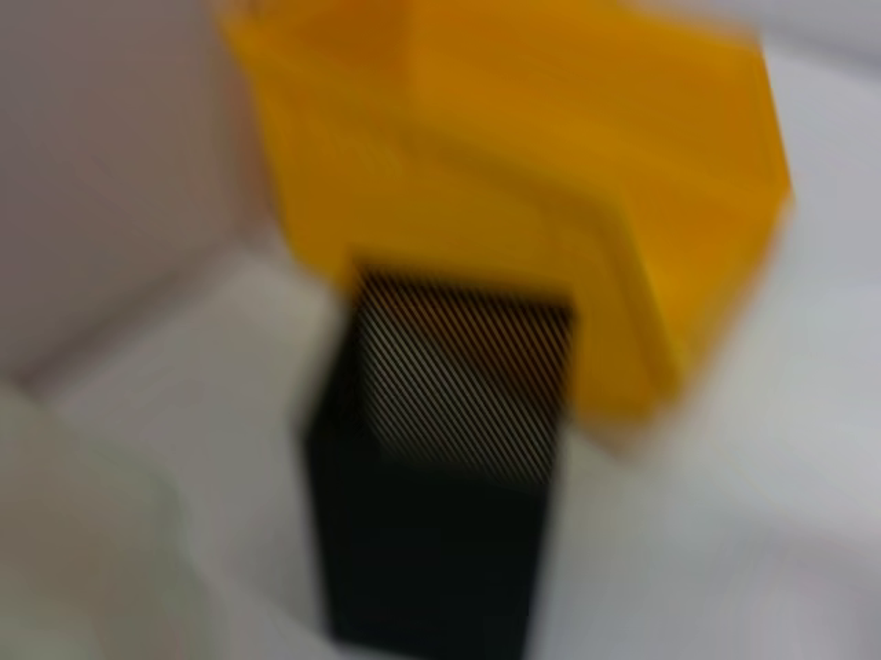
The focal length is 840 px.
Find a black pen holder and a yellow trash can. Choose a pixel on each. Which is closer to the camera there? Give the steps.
Black pen holder: at (441, 481), depth ≈ 22.7 cm
Yellow trash can: at (523, 179), depth ≈ 30.7 cm
Compare the depths: 22.7 < 30.7
Closer: black pen holder
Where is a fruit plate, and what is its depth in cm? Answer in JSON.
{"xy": [83, 550], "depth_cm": 29.2}
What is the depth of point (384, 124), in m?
0.332
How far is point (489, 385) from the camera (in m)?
0.291
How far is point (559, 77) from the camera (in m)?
0.423
